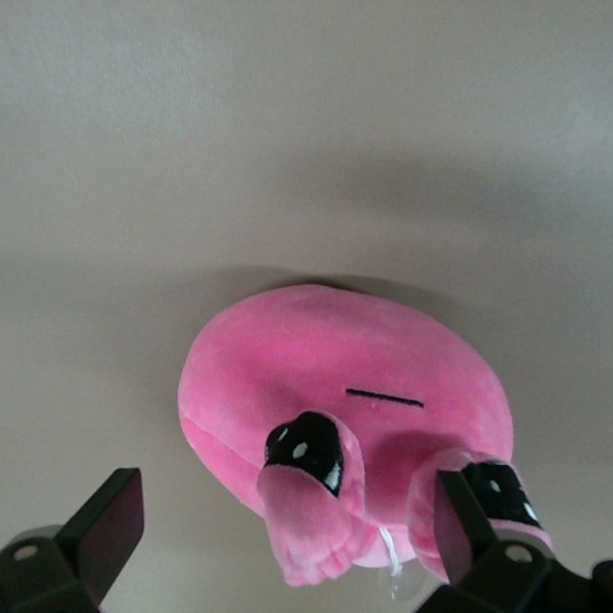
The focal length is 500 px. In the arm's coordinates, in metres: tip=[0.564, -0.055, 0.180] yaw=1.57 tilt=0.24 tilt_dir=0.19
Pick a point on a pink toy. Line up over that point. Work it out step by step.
Pink toy: at (328, 399)
Going straight down, the gripper lands at: (288, 494)
Gap right in the image ≈ 0.017 m
Gap up in the image ≈ 0.005 m
Image right, in the arm's axes = (cos(yaw), sin(yaw)) = (cos(1.57), sin(1.57)) = (0.001, 1.000)
Image up, in the arm's axes = (-sin(yaw), cos(yaw)) = (-1.000, 0.001)
Move = gap right × image right + gap up × image up = 0.017 × (0.001, 1.000) + 0.005 × (-1.000, 0.001) = (-0.005, 0.017) m
Goal = tip + move = (0.564, -0.055) + (-0.005, 0.017) = (0.559, -0.038) m
Distance to move = √((-0.005)² + 0.017²) = 0.018 m
Lined up before moving (within 0.02 m)? 0.018 < 0.02, so yes
